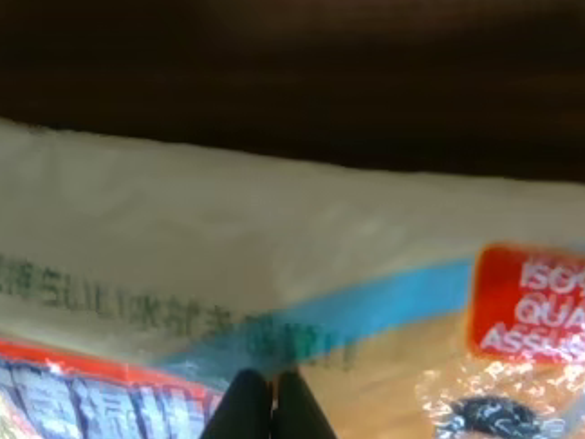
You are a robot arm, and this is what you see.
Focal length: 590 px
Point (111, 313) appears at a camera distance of 4.5 inches.
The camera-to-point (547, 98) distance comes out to 4.4 inches.
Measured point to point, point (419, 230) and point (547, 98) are 1.5 inches apart.
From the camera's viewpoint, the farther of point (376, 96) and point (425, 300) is point (376, 96).
